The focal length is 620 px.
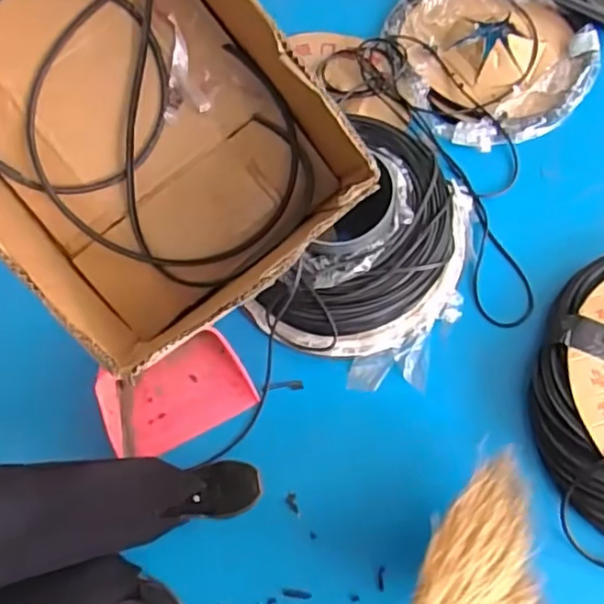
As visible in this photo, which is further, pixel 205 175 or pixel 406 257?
pixel 406 257

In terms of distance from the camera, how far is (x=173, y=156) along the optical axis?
591mm

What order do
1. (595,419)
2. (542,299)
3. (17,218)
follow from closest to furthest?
(17,218) → (595,419) → (542,299)

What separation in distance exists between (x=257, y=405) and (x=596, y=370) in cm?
59.1

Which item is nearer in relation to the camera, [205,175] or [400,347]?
[205,175]

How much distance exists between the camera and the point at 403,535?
1051 millimetres

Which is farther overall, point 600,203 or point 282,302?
point 600,203

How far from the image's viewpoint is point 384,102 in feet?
4.288

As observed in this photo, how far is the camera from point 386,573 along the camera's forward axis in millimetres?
1036

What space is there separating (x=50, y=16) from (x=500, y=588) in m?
0.870

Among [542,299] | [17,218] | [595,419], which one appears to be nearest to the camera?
[17,218]

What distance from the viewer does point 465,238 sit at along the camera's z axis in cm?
119.9

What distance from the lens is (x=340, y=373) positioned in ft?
3.794

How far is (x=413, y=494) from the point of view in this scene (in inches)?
42.15

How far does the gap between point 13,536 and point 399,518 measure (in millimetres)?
617

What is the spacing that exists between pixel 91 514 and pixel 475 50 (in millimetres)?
1170

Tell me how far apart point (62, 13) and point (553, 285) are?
92.3cm

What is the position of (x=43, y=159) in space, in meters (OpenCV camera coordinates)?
(-0.235, -0.130, 0.561)

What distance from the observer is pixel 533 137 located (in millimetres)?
1255

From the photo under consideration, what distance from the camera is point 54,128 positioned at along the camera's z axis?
1.837 feet

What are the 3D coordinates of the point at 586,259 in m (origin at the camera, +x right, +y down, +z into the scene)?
(0.524, -0.079, 1.136)

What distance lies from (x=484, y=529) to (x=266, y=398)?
1.467ft

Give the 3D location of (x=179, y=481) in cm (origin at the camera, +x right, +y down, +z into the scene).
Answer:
(-19.8, 28.8, 103.1)
